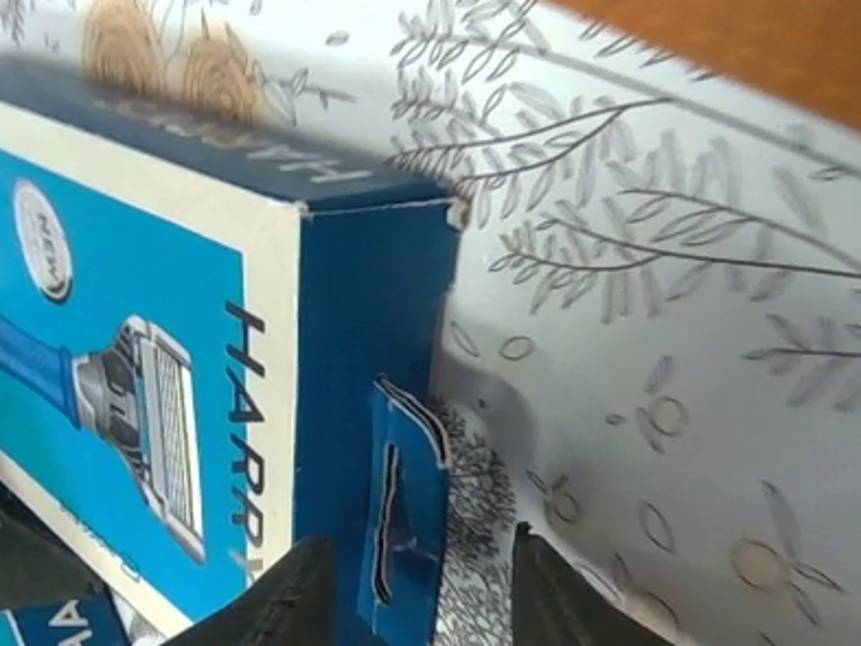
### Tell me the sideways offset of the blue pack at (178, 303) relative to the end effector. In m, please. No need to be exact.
left by 0.05 meters

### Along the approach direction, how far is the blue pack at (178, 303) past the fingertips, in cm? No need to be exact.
4 centimeters

